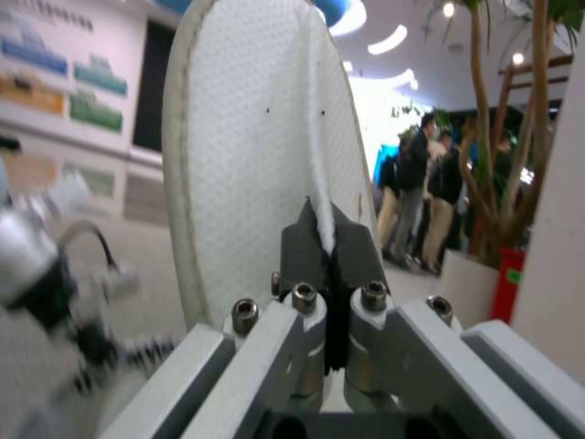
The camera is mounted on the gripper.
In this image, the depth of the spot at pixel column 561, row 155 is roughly 40in.
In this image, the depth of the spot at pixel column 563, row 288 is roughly 38in.
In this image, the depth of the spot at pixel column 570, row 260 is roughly 38in.
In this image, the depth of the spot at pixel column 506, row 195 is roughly 59in.
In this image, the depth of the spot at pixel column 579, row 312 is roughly 36in.
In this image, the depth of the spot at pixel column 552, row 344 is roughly 38in.
